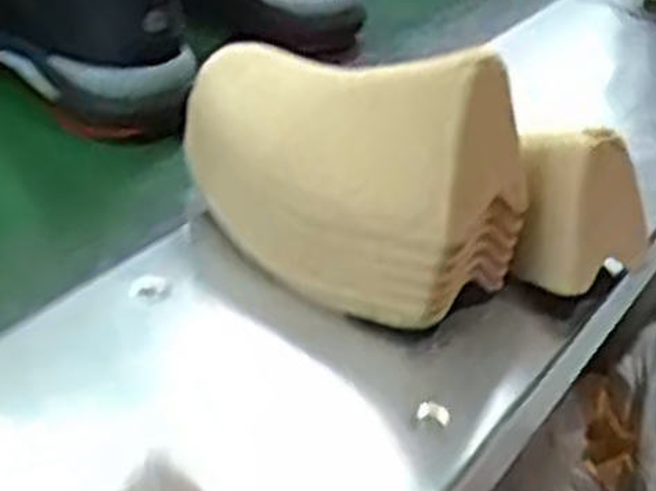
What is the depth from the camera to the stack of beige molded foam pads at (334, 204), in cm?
60.2
